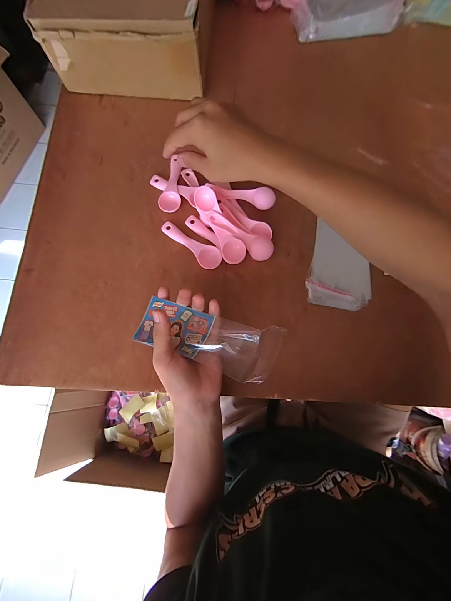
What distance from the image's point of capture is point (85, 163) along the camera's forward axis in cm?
43.7

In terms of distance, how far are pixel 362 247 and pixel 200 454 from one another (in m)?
0.32

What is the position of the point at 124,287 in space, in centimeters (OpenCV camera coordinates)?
(-16.2, -2.1, 38.2)

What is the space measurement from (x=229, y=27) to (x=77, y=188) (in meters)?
0.48

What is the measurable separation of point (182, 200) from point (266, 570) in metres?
0.45

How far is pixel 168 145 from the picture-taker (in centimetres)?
30.3

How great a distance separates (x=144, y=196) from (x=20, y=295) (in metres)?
0.26

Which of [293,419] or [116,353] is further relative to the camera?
[293,419]

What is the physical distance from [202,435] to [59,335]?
10.27 inches

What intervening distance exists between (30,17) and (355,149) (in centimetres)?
56.7

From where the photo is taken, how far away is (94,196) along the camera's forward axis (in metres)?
0.43

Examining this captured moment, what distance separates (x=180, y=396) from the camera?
268 millimetres

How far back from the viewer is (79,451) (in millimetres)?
868

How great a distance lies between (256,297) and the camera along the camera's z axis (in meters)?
0.37

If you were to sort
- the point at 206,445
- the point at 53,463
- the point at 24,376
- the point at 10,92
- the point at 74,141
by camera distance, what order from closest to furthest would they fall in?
the point at 206,445 < the point at 24,376 < the point at 74,141 < the point at 53,463 < the point at 10,92

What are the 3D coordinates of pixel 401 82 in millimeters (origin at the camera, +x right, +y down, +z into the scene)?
(334, -414, 454)

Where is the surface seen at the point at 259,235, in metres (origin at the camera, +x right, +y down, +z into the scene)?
(0.053, -0.102, 0.375)

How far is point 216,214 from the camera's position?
0.37 meters

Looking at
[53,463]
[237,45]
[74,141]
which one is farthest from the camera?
[53,463]

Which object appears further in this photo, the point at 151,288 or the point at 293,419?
the point at 293,419

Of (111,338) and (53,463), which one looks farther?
(53,463)

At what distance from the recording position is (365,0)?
0.48 meters

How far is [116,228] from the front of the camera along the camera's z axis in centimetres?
41.0
